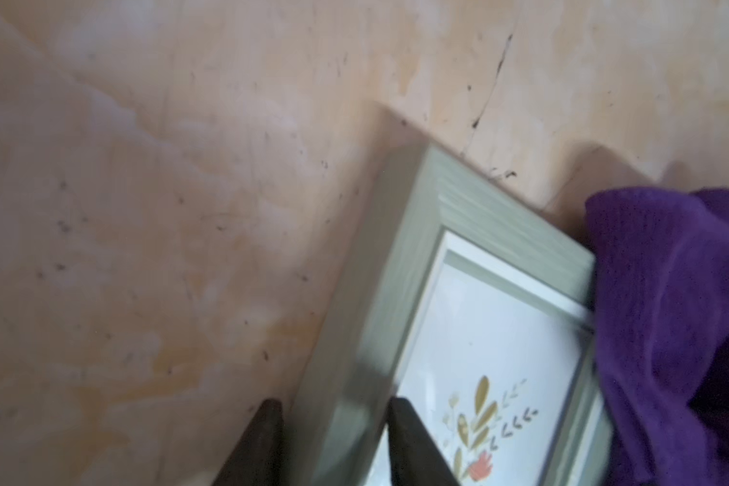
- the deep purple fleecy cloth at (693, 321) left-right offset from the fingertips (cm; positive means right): 14.1
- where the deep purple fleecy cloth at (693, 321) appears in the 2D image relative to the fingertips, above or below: above
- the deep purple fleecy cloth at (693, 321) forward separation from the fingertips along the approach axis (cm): 3.5
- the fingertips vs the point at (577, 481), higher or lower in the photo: higher
